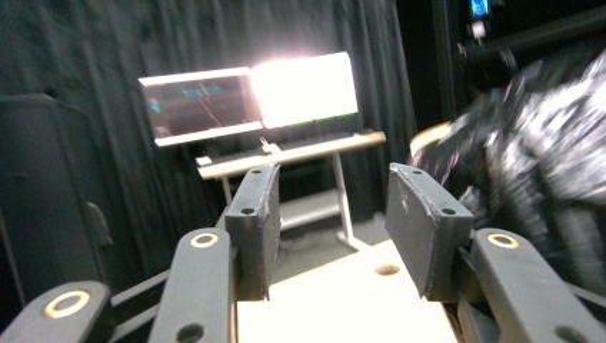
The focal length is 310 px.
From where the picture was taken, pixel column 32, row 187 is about 1.111 m away.
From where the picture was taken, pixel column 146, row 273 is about 1.894 m away.
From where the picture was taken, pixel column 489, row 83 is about 1.367 m away.
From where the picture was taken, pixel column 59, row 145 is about 1.152 m away.
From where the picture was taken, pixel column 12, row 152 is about 1.084 m away.
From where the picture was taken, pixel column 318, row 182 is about 2.142 m away.
